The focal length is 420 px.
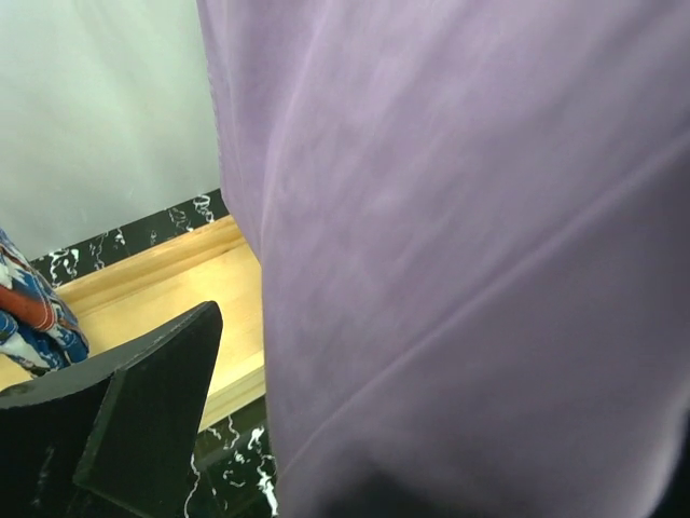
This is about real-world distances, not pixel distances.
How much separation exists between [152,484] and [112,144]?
0.587 meters

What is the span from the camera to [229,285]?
1.792ft

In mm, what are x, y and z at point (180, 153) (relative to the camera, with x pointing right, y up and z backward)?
(-250, 165, -631)

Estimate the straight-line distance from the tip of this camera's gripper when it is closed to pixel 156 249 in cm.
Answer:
45.5

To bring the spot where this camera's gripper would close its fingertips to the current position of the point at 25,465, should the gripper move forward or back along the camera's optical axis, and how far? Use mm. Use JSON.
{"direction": "back", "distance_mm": 90}

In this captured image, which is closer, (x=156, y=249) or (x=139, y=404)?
(x=139, y=404)

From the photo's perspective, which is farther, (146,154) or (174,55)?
(146,154)

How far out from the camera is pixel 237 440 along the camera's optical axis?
412mm

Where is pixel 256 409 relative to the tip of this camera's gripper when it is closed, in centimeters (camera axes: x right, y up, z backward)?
(-9.2, -13.2, -28.4)

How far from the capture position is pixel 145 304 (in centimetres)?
52.9

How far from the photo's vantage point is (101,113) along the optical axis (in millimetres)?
539

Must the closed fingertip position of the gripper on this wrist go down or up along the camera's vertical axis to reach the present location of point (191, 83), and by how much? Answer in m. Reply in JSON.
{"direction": "up", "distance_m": 0.267}

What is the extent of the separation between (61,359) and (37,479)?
328 mm

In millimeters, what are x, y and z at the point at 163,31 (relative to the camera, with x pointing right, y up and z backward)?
(-229, 289, -520)

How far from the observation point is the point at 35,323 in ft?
1.000

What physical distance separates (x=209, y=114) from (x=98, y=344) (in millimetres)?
352

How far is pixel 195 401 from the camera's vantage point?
0.404 ft

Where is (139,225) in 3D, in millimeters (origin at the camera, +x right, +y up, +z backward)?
(-321, 59, -649)

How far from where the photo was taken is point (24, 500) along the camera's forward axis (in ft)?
0.204

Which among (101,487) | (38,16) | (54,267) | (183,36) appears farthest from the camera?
(54,267)

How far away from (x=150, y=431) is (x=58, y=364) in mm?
300

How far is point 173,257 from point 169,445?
47.5 centimetres

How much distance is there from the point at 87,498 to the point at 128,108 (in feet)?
1.940

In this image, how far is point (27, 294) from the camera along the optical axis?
0.991 feet

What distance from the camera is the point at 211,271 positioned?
56.3cm

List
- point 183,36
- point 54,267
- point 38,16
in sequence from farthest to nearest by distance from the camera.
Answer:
point 54,267 > point 183,36 > point 38,16
